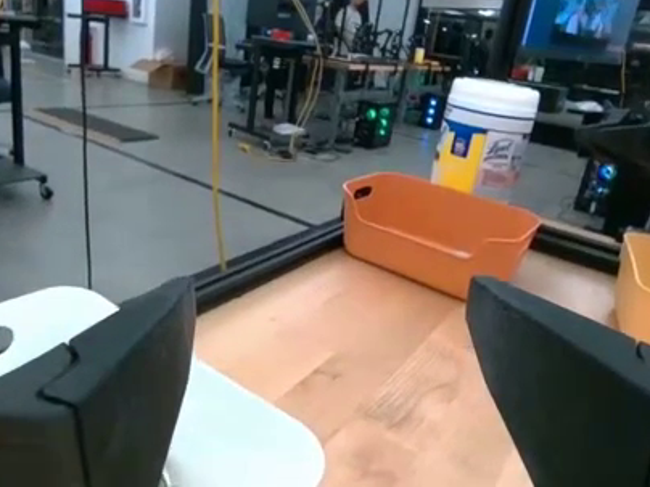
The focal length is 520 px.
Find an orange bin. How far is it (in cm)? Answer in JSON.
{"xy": [435, 214], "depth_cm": 66.2}
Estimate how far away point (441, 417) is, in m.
0.368
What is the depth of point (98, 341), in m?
0.075
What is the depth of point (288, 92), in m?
4.582
